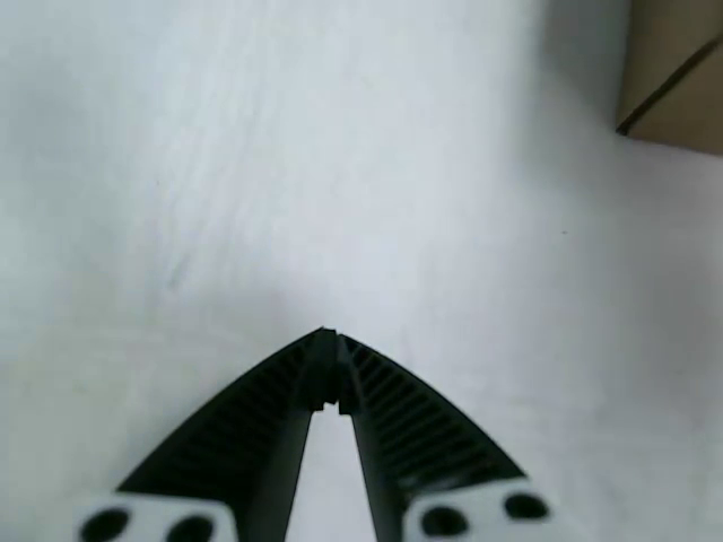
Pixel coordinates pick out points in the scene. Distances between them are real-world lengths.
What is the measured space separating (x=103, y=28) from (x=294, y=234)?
4.01 inches

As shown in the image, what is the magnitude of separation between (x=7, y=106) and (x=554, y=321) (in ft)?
0.632

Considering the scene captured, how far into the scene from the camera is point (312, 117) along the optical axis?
0.171m

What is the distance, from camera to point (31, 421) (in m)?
0.148

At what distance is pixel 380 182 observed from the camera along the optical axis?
16.6cm

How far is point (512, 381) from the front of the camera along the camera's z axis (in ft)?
0.499

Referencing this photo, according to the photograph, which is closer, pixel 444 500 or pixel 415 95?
pixel 444 500

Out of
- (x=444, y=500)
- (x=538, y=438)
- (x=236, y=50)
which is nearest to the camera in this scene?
(x=444, y=500)

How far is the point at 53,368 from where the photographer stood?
0.498 feet

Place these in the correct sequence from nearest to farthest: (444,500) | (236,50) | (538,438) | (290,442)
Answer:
(444,500) < (290,442) < (538,438) < (236,50)

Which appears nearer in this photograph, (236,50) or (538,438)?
(538,438)

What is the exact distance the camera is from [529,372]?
0.501 feet

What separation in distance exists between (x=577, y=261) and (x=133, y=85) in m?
0.157

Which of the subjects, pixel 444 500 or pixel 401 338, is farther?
pixel 401 338

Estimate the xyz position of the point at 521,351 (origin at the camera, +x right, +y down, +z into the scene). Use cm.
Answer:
(4.8, 2.4, 15.4)

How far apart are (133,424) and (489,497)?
0.365 ft

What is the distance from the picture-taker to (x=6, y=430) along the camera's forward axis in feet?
0.485

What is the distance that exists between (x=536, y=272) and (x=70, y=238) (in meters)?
0.146

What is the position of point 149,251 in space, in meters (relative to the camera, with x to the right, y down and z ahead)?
(-0.066, -0.006, 0.160)

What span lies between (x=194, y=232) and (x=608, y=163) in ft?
0.446

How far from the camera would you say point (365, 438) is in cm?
9.8

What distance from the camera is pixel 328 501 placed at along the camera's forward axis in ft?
0.473

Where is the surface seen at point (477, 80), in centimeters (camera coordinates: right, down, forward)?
(4.0, -6.5, 17.5)
